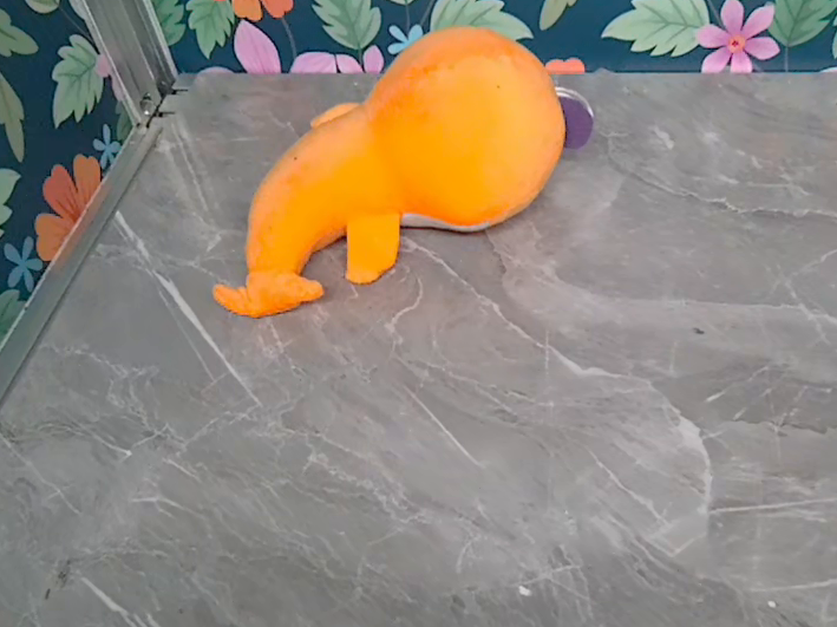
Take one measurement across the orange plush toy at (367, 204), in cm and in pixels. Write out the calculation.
Physical size ≈ 21.9 cm
Edges: (231, 310), (543, 67)
Size in pixels = √((543 - 231)² + (310 - 67)²) = 395 px
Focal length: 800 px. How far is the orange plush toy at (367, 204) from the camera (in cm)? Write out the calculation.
Depth = focal length · physical size / size in pixels = 800 · 21.9 / 395 = 44.4 cm
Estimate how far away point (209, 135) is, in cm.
58.5
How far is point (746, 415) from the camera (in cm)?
40.1
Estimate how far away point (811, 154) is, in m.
0.522
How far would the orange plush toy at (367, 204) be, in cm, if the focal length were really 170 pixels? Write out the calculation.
Depth = focal length · physical size / size in pixels = 170 · 21.9 / 395 = 9.4 cm
